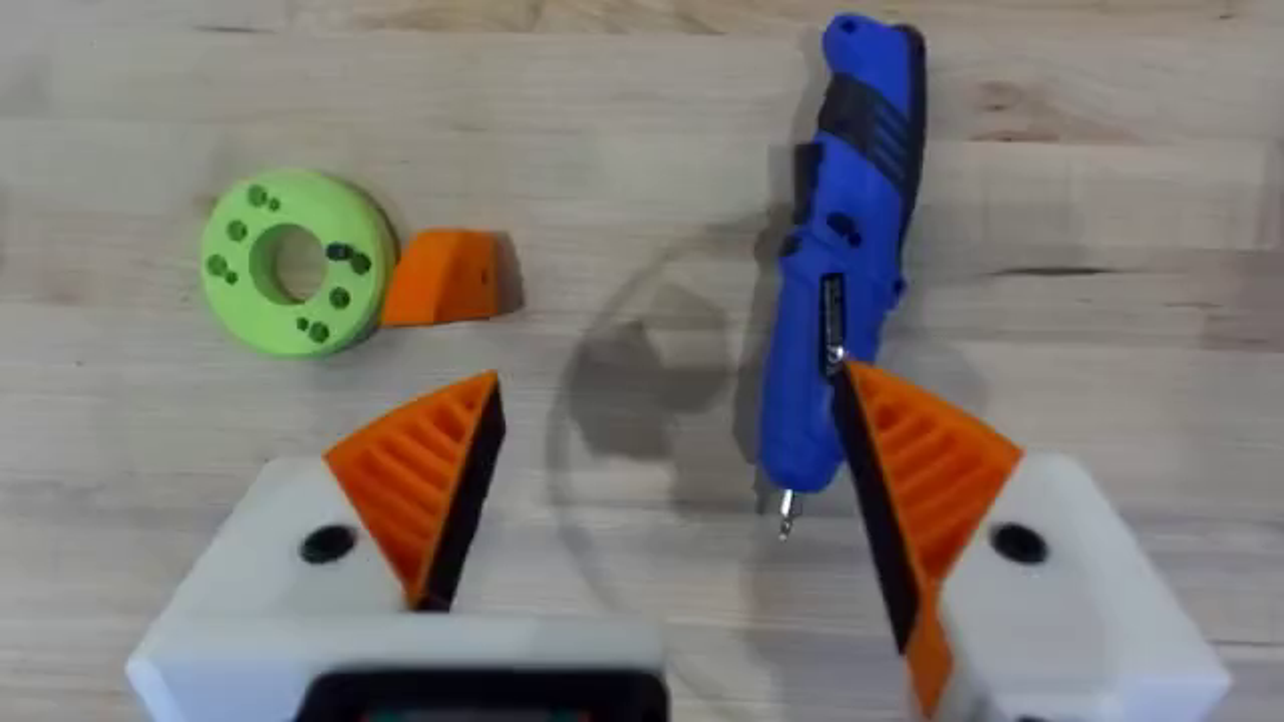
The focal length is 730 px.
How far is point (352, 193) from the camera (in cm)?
34.3
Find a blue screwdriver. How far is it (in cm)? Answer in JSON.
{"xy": [857, 167], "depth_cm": 30.4}
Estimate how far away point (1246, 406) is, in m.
0.338
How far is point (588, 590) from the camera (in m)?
0.366
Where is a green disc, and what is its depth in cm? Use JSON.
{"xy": [283, 199], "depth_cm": 33.9}
